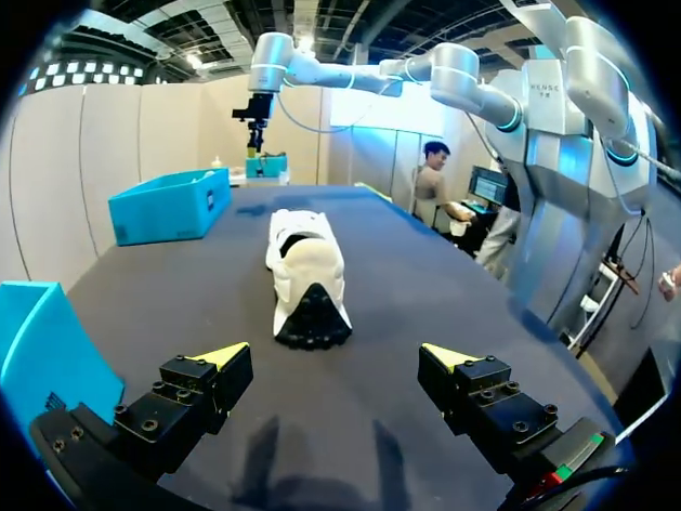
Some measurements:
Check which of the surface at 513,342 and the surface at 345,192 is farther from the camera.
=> The surface at 345,192.
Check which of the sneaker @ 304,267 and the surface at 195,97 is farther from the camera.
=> The surface at 195,97.
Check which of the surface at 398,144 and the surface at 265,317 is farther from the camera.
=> The surface at 398,144.
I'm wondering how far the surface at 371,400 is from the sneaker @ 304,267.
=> 148 mm.
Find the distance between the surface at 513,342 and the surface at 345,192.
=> 916 mm.
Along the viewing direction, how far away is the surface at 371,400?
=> 191 mm.
